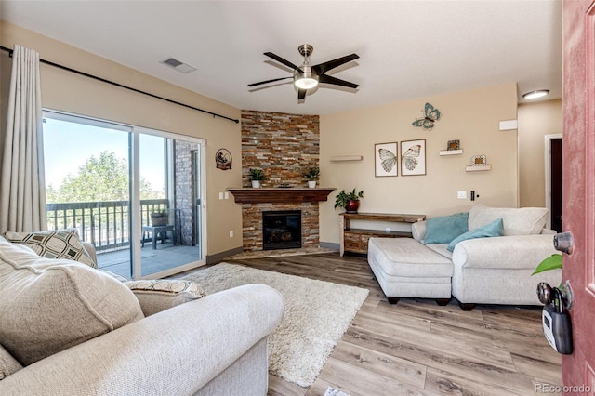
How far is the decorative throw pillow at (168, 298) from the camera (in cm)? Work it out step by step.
Endpoints: (135, 296), (205, 294)
Actual size ≈ 29.2 cm
Apparent size = √((205 - 135)² + (296 - 294)²) = 70 px
Focal length ≈ 250 px
Depth = focal length × actual size / apparent size = 250 × 29.2 / 70 = 104.3 cm
